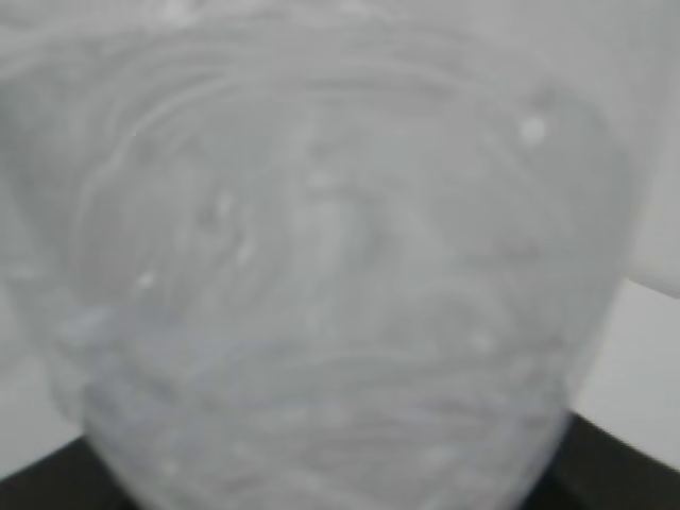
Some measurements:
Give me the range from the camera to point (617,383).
Approximately 35.7 cm

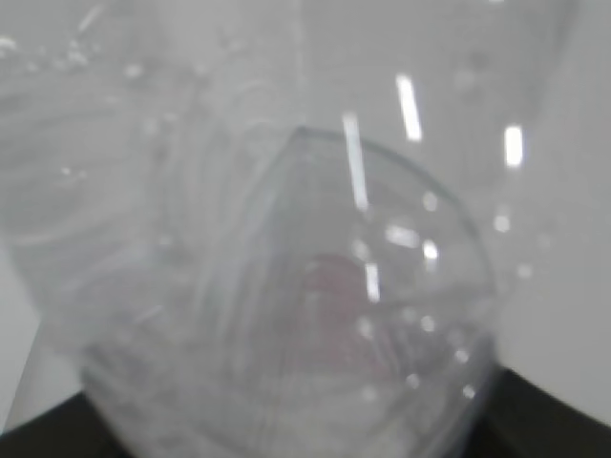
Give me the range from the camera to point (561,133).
Approximately 32.2 cm

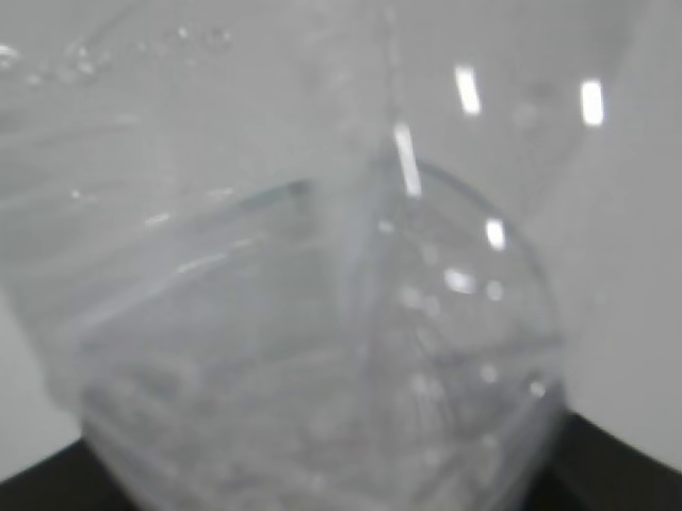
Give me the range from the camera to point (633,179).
Approximately 28.1 cm

